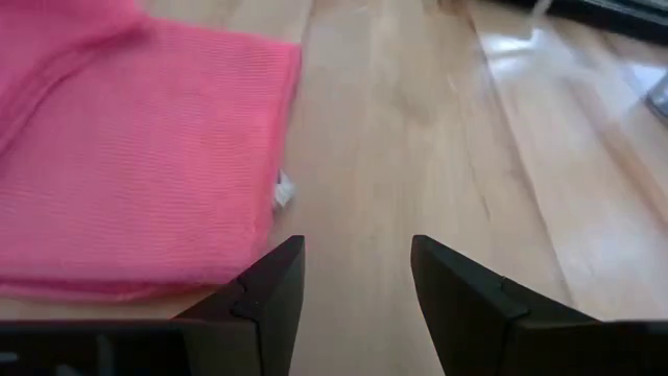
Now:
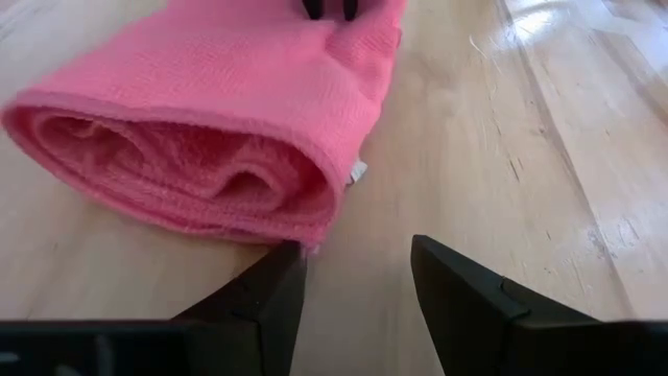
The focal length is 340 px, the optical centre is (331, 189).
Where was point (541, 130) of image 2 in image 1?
[512, 170]
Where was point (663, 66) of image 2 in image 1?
[620, 113]
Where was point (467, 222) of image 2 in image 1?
hidden
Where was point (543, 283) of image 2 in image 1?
hidden
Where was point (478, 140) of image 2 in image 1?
[453, 176]
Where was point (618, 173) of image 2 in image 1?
[579, 213]
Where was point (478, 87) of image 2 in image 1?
[455, 124]
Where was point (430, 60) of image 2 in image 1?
[411, 96]
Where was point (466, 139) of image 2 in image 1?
[442, 175]
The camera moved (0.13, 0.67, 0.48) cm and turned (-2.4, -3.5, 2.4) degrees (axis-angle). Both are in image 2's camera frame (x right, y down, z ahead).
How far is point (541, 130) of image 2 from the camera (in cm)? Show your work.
Match in image 1: (512, 170)
Lens distortion: small
Without the rotation = (512, 170) rotated by (2.4, 3.5, -2.4) degrees = (539, 146)
Shift in y = 146 - 130 = 16 px
Pixels from centre = 146 - 189 = -43 px
Depth = (focal length × move down - pixels from centre × move ahead) / shift = (340 × 0.67 - (-43) × 0.48) / 16 = (227.8 - (-20.64)) / 16 = 248.44 / 16 = 15.5 cm
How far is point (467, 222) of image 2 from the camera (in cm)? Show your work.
Match in image 1: hidden, so can't triangulate
Estimated depth ≈ 12.7 cm
